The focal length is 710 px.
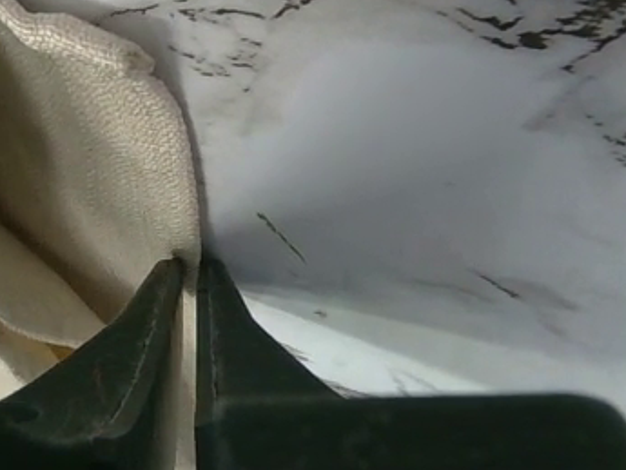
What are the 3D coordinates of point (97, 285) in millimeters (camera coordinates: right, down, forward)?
(-53, 13, 173)

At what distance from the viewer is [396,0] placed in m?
0.077

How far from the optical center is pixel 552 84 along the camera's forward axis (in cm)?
7.9

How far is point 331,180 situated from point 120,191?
4.7 cm

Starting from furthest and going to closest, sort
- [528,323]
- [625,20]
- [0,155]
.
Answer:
[0,155], [528,323], [625,20]

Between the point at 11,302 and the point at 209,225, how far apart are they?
5.5 centimetres

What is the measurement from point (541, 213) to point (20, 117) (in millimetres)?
90

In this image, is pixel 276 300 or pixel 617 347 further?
pixel 276 300

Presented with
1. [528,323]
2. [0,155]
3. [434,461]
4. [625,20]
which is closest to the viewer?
[434,461]

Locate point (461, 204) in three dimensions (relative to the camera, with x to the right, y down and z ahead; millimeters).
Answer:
(20, -4, 101)

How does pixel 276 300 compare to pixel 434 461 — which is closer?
pixel 434 461

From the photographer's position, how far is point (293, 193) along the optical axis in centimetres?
11.5

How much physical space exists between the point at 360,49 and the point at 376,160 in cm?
2.0

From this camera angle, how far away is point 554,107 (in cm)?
8.2

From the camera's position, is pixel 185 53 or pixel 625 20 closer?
pixel 625 20

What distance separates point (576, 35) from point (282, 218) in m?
0.061

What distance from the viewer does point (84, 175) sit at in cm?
13.5

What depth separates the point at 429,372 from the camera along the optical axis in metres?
0.148

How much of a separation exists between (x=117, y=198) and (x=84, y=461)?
90 millimetres

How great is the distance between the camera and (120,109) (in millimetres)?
111

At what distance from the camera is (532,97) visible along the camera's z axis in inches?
3.22

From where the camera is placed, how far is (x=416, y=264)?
11.8cm

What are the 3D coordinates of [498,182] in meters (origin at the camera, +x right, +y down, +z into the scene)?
(0.024, -0.007, 0.095)
